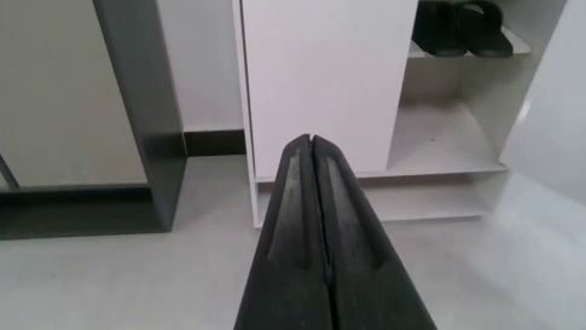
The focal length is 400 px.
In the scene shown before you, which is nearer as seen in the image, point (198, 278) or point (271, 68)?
point (271, 68)

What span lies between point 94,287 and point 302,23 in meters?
0.551

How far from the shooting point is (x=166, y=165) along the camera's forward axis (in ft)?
2.460

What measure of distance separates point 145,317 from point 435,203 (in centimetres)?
56.5

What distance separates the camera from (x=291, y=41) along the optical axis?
53.2cm

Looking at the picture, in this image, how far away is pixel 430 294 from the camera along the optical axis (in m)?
0.682

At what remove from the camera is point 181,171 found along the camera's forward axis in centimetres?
87.2

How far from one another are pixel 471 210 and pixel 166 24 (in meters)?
0.679

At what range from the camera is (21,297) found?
664 millimetres

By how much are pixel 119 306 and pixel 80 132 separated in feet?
0.953

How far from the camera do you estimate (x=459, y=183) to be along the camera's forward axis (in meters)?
0.820

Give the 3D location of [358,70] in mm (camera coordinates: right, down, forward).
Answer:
(90, -132, 569)

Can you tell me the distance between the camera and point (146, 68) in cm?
64.5

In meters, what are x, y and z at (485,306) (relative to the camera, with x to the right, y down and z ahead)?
(0.314, 0.232, 0.674)

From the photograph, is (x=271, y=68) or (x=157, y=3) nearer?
(x=271, y=68)

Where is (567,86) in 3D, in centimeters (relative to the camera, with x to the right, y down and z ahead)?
(38.4, -11.0, 58.1)

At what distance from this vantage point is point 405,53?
21.99 inches

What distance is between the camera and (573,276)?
716 millimetres

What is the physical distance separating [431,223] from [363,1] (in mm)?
464

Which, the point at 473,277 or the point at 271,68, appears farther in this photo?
the point at 473,277
